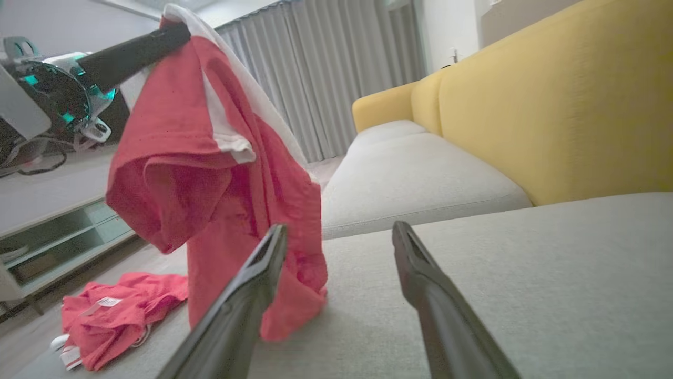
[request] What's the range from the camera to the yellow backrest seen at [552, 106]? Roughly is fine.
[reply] 491 millimetres or so.
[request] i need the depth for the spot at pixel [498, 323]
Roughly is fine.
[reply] Estimated at 227 millimetres.
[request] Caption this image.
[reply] Robot handling red clothing on a sofa
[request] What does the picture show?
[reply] A robot arm holds up a red and white piece of fabric over a light grey sofa seat with a yellow back, with more red fabric lying nearby and grey curtains behind.
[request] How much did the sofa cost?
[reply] Can't tell from the photo.
